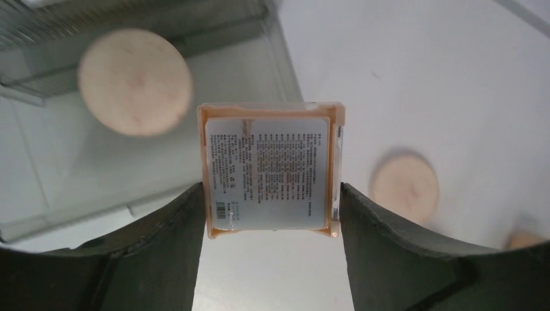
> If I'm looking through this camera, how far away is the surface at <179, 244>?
It's about 4.0 inches away.
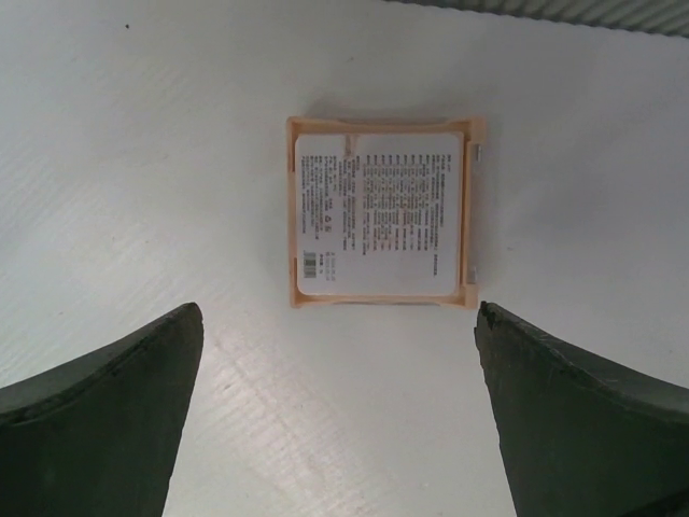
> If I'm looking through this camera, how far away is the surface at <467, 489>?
It's about 7.5 inches away.
